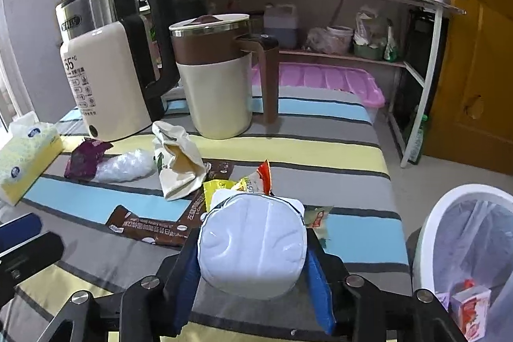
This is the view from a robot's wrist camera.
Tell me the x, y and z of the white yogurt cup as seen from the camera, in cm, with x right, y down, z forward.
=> (0.2, 3.3, 9.9)
